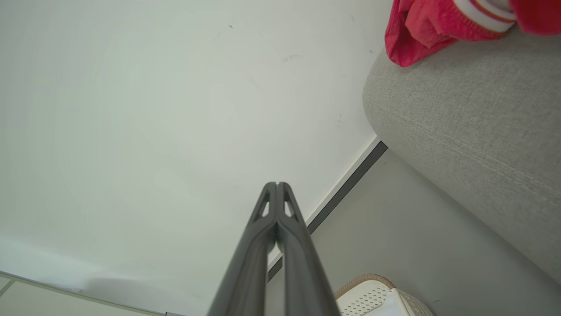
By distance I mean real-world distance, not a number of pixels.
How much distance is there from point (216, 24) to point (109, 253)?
0.936m

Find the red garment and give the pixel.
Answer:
(420, 30)

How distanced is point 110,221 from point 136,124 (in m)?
0.413

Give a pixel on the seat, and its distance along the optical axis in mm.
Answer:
(473, 132), 187 mm

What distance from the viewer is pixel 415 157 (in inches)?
11.45

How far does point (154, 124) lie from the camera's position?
2.004 ft

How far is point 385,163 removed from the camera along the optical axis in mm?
710

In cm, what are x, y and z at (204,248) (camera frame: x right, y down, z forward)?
(-31.1, 30.4, 88.0)

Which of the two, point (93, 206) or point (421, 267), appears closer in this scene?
point (421, 267)

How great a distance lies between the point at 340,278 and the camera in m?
0.680

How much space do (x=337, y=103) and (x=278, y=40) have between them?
0.235 metres

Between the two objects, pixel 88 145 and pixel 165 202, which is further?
pixel 165 202

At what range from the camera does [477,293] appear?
380 mm

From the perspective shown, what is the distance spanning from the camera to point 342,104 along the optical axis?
63.4 cm

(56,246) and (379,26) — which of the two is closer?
(379,26)

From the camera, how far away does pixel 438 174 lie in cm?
25.4

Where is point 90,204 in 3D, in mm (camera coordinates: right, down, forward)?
(-660, 105, 725)

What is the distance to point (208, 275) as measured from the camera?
96.6 centimetres

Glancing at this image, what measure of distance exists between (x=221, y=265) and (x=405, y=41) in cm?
97.8
